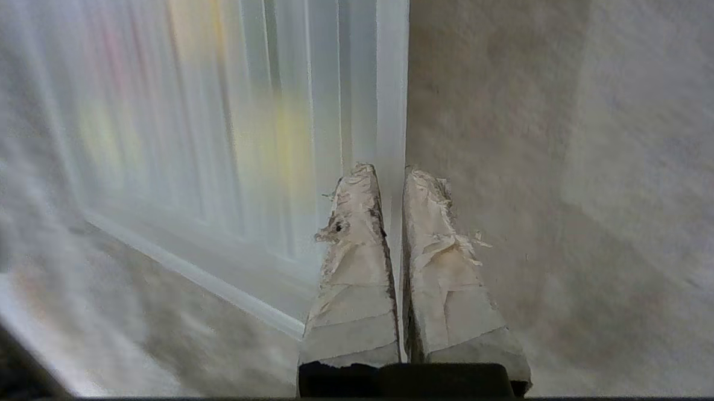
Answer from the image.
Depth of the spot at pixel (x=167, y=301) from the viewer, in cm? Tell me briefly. That's 50.2 cm.
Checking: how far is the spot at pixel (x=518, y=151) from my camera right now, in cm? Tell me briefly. It's roughly 19.1 cm from the lens.
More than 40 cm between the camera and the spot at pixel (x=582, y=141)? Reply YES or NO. NO.
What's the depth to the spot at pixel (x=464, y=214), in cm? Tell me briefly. Approximately 22.0 cm.
